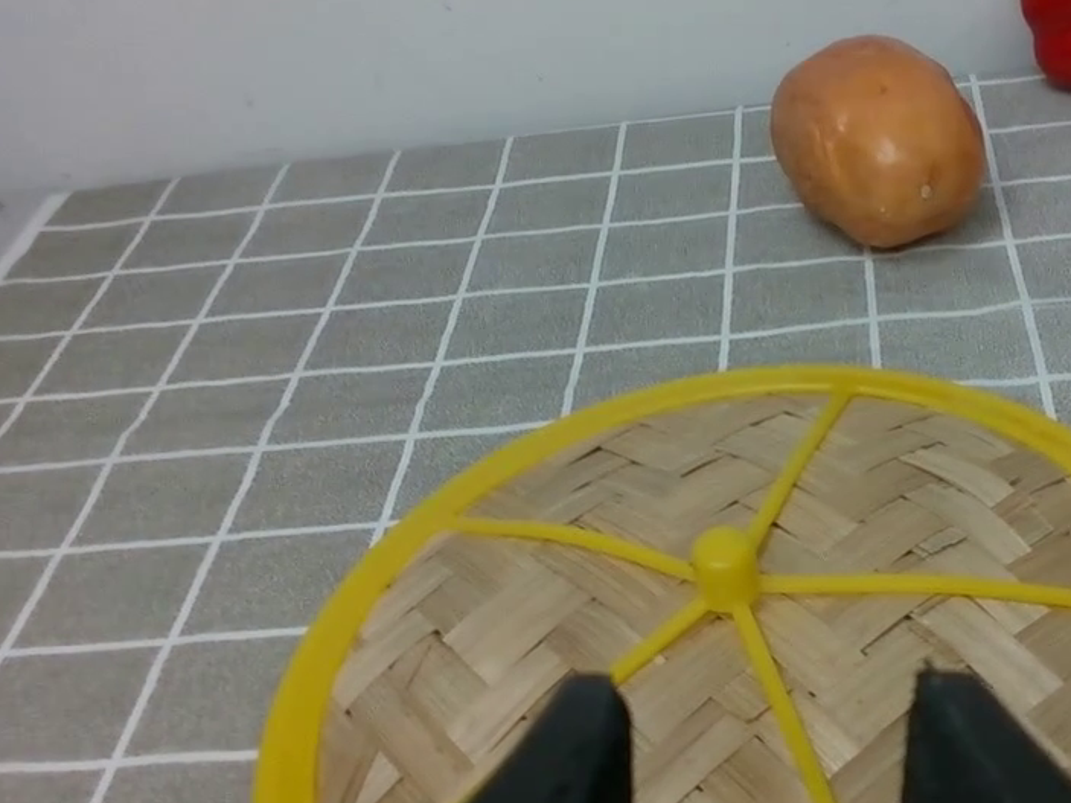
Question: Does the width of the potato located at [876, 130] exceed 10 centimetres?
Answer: No.

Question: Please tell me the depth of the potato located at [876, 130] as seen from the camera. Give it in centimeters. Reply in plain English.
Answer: From where the picture was taken, the potato located at [876, 130] is about 42.5 centimetres away.

